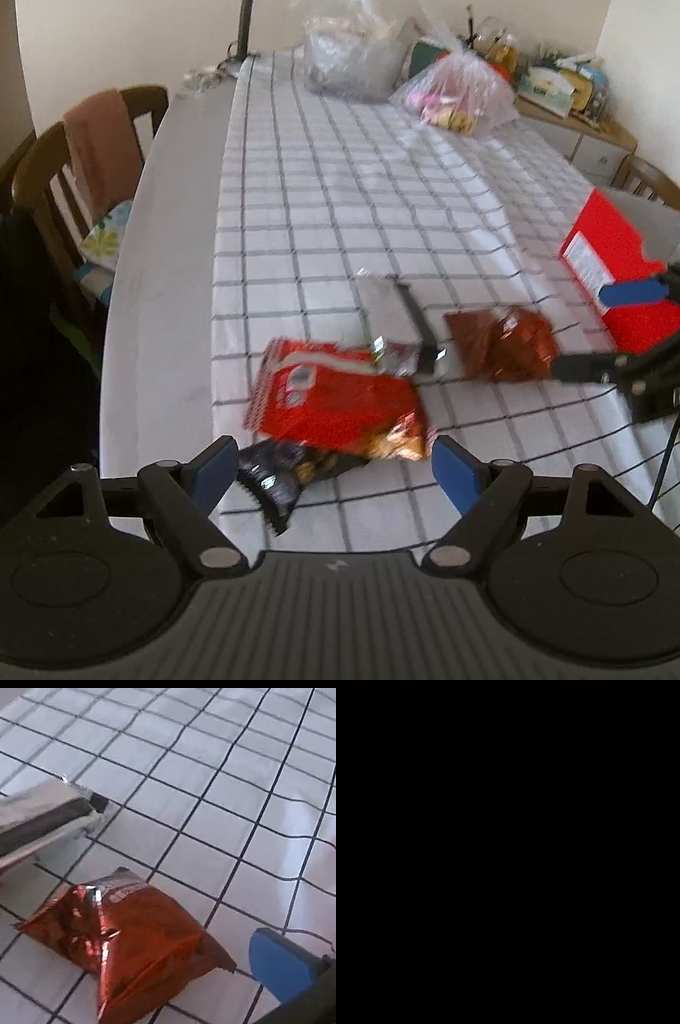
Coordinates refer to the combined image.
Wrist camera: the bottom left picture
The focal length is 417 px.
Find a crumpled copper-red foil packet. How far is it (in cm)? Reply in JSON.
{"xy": [127, 946], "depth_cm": 18.7}
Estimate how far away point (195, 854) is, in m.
0.284
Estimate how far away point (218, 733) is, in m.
0.368
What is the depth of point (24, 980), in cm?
22.6
